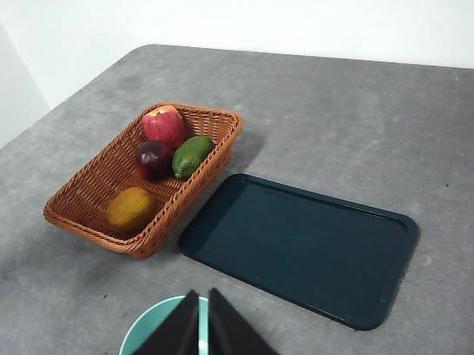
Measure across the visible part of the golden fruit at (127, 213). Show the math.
Real size ≈ 7.1 cm
Edge pixels: (113, 228), (149, 192)
Size in pixels = √((149 - 113)² + (228 - 192)²) = 51 px
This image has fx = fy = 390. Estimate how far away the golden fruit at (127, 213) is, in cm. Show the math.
Depth = focal length · real size / size in pixels = 390 · 7.1 / 51 = 54.3 cm
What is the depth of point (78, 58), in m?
1.229
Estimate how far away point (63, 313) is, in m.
0.501
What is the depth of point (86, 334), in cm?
47.2
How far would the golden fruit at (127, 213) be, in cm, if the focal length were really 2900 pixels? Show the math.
Depth = focal length · real size / size in pixels = 2900 · 7.1 / 51 = 403.7 cm
